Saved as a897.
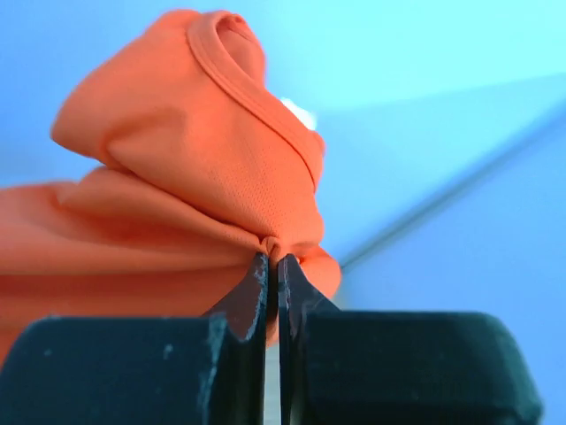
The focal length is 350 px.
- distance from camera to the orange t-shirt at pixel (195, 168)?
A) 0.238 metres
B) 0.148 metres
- B) 0.148 metres
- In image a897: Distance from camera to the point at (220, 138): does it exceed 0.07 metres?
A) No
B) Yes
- B) Yes
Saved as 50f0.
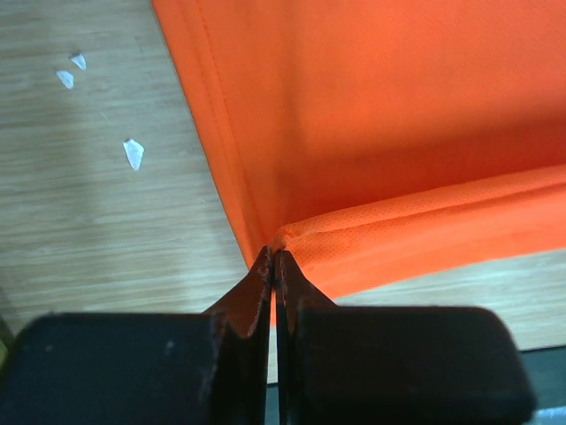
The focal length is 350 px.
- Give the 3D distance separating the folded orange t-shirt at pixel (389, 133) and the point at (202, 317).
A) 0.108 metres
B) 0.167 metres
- B) 0.167 metres
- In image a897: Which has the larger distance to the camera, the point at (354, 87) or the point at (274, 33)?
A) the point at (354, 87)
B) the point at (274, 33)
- A) the point at (354, 87)
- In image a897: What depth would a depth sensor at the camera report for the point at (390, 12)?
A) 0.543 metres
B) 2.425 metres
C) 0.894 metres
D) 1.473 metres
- A) 0.543 metres
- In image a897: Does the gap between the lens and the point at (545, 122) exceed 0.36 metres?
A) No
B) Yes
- B) Yes
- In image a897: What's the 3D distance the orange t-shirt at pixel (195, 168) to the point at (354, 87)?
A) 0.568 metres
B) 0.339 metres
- A) 0.568 metres
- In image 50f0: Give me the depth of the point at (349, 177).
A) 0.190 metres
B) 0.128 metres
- A) 0.190 metres
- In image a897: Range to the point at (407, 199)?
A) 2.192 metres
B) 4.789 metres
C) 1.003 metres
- C) 1.003 metres
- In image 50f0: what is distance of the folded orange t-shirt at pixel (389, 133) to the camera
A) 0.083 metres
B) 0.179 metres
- B) 0.179 metres
